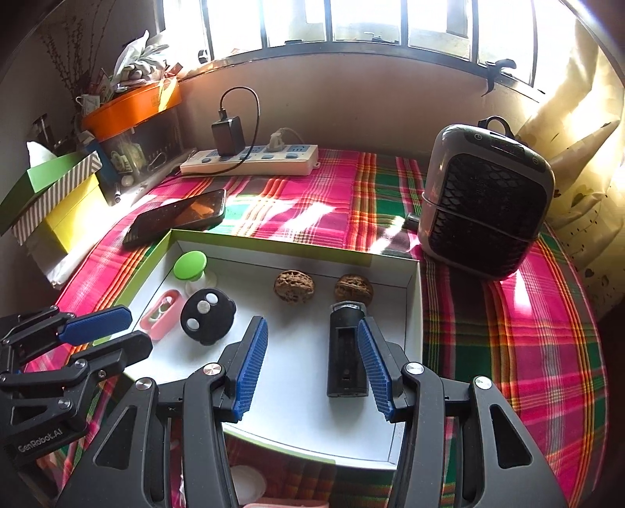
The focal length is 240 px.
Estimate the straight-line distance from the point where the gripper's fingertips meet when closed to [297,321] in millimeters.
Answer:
58

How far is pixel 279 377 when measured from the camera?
155 mm

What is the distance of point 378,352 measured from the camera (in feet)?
0.282

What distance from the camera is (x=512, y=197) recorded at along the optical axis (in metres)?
0.132

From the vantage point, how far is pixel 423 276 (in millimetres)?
210

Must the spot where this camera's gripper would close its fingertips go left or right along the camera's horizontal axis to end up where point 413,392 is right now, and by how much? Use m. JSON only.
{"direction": "right", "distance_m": 0.034}

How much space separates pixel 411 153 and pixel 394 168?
9.7cm

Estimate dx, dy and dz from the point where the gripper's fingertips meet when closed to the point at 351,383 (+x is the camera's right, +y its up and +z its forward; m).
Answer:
(0.023, -0.037, 0.002)

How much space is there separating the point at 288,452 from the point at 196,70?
69.2 cm

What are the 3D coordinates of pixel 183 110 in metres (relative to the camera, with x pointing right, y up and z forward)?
(-0.326, 0.389, 0.462)

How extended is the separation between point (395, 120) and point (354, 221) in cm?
27.6

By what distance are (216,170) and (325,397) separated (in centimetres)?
38.6

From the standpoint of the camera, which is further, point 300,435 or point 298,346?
point 298,346

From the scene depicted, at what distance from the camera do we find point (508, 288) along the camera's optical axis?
0.621 ft

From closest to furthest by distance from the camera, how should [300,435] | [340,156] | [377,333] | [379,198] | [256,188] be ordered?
[377,333], [300,435], [379,198], [256,188], [340,156]

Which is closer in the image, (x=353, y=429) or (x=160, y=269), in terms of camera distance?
(x=353, y=429)

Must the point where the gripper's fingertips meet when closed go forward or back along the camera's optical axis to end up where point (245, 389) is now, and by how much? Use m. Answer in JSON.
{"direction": "back", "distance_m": 0.055}

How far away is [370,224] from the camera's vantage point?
0.854ft

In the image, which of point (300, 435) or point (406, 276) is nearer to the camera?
point (300, 435)

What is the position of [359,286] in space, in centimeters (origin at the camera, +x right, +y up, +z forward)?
(3.6, -1.8, 17.6)

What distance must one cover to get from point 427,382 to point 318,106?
1.613 ft

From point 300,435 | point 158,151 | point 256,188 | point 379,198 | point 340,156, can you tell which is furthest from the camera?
point 158,151

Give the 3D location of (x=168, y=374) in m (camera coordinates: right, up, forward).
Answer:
(-0.114, -0.091, 0.154)

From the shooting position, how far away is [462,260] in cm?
19.0

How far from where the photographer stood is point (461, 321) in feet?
0.567

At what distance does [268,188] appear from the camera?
0.334 m

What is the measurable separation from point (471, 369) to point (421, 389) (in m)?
0.127
